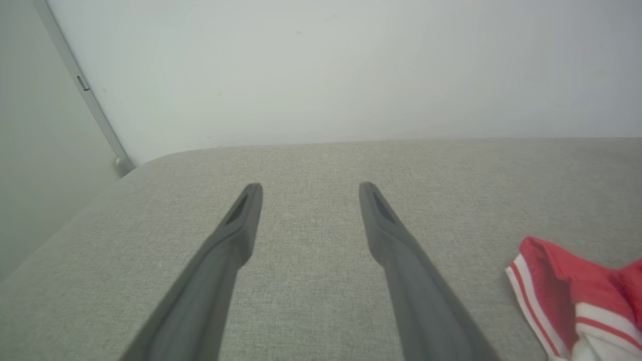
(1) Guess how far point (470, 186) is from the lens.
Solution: about 28.4 cm
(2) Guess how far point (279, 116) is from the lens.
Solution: about 61.1 cm
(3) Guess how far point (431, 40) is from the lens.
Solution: about 49.2 cm
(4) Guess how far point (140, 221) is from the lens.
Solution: about 28.1 cm
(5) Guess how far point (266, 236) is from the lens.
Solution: about 24.1 cm
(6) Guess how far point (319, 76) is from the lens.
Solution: about 55.0 cm
